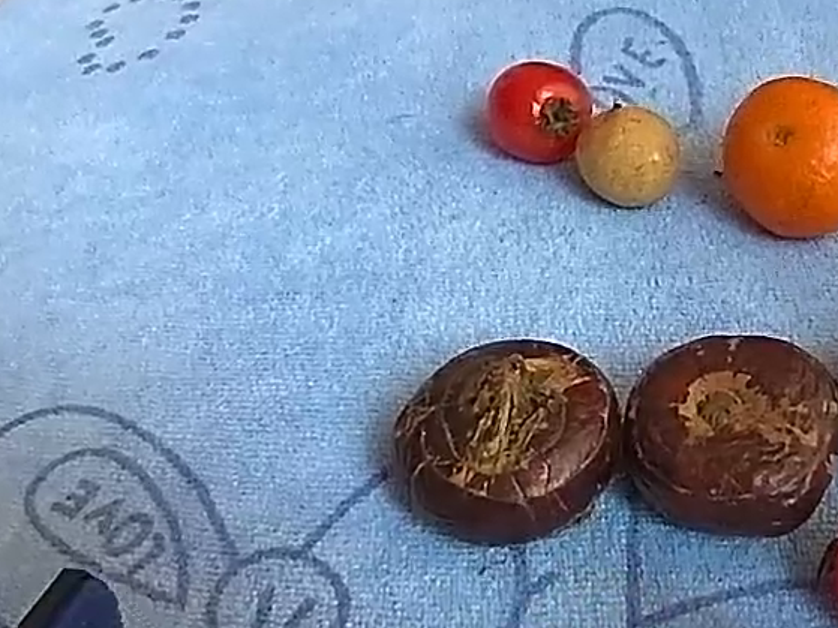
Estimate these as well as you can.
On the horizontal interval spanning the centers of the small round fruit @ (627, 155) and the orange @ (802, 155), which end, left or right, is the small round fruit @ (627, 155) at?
left
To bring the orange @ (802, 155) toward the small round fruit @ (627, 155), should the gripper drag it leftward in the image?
yes
